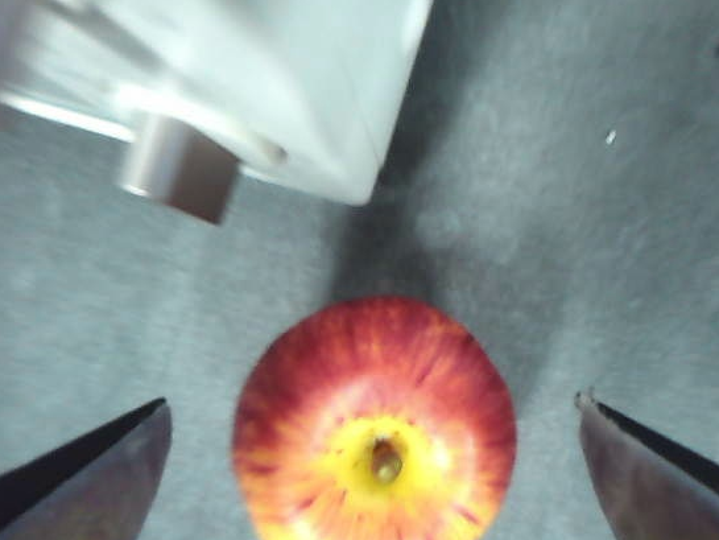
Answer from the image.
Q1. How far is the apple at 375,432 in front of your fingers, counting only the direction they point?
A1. 1.3 centimeters

